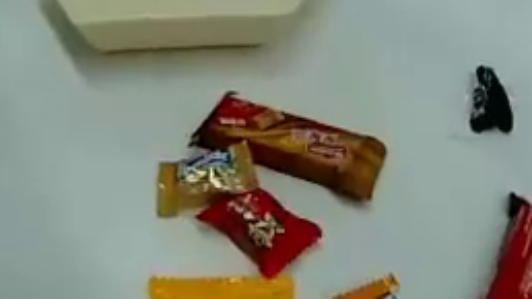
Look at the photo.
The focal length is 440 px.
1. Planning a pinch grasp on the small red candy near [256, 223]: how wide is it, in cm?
roughly 2.3 cm
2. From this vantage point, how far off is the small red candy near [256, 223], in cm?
I'd estimate 16.2 cm.
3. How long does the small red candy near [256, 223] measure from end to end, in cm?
I'd say 3.5 cm.
